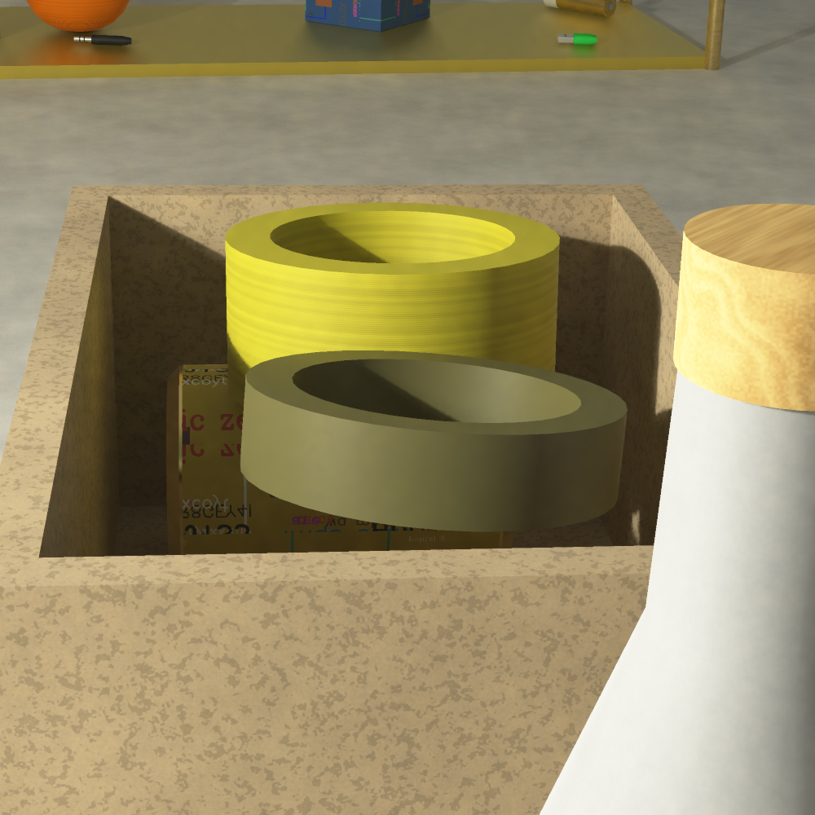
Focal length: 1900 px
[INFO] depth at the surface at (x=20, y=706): 39.0 cm
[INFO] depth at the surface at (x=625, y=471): 64.7 cm
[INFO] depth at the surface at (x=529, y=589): 39.1 cm
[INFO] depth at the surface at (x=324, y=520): 59.5 cm
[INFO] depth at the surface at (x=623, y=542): 65.2 cm
